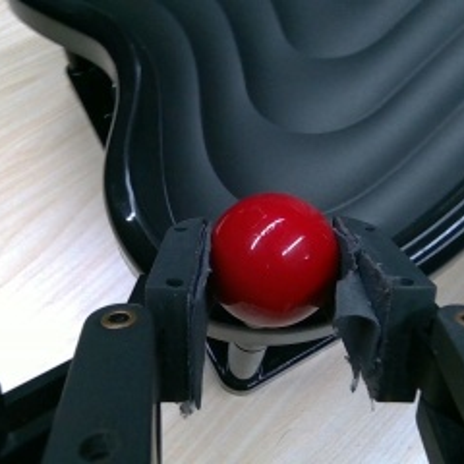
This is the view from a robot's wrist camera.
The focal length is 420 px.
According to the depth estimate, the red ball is 9.1cm from the camera.
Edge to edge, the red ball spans 2.9cm.
